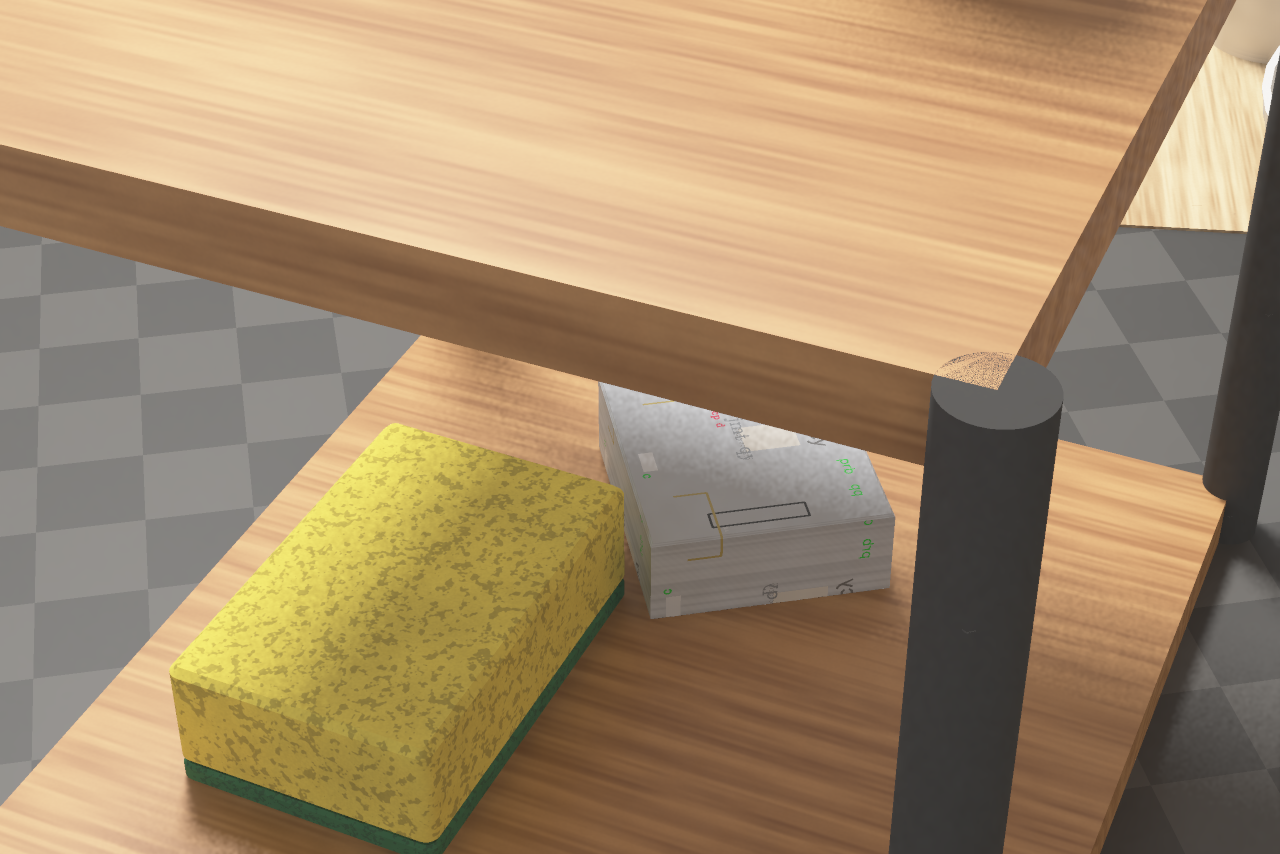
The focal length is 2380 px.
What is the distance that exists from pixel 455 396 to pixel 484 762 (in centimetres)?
17.3

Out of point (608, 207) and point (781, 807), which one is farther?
point (781, 807)

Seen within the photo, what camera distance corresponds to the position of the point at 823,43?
40.8 cm

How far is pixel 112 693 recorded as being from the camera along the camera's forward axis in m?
0.64

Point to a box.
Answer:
(739, 508)

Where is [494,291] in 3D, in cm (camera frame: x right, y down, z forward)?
(-2.2, -2.0, 35.5)

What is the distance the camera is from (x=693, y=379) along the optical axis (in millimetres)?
349

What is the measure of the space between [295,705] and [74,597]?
141 millimetres

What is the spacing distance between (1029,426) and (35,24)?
0.20 metres

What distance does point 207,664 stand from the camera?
0.59 m

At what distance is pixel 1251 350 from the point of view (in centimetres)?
67.1

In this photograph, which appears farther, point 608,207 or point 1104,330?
point 1104,330

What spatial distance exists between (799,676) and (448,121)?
29.1cm

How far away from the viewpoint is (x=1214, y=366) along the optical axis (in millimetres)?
785

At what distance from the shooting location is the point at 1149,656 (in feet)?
2.13

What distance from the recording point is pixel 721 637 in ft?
2.15

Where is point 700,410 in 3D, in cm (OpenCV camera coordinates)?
(1.8, -0.5, 69.3)

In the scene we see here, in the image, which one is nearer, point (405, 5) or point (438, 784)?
point (405, 5)
